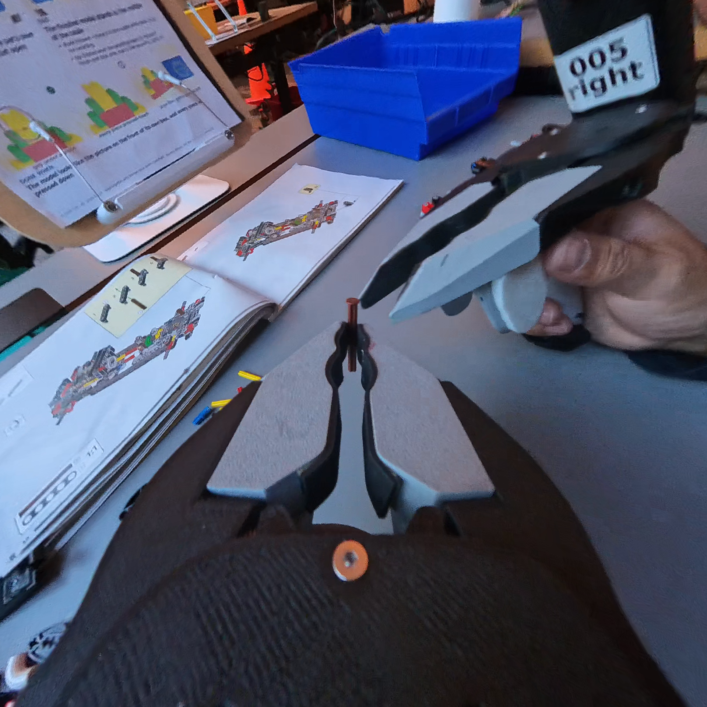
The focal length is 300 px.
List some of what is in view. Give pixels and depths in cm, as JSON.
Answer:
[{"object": "blue bin", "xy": [413, 88], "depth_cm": 35.6}, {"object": "thin brown pin", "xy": [352, 316], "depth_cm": 13.7}, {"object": "open instruction booklet", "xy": [153, 344], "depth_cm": 27.6}, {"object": "stand", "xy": [95, 95], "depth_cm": 32.9}, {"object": "grey table", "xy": [545, 412], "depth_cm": 19.4}]

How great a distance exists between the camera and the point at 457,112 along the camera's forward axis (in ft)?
1.310

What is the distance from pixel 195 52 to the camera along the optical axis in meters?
0.399

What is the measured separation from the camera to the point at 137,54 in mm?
354

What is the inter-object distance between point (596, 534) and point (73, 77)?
600mm

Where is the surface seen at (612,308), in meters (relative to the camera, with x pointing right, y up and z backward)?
(0.144, 0.025, -0.164)

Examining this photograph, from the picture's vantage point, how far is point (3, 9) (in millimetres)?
286

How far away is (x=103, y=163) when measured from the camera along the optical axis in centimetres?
33.2

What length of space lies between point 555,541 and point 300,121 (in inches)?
30.74

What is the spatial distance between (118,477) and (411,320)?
0.257 metres

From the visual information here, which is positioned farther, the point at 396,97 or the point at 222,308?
the point at 396,97

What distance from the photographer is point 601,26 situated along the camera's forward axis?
128 millimetres

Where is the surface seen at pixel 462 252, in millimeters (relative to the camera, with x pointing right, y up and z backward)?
(43, 40, -118)

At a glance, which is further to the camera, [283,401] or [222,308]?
[222,308]

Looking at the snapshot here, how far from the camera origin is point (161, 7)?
0.372 m

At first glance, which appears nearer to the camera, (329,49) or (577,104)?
(577,104)

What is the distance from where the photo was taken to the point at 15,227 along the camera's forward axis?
0.954ft

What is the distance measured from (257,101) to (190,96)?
3299 millimetres
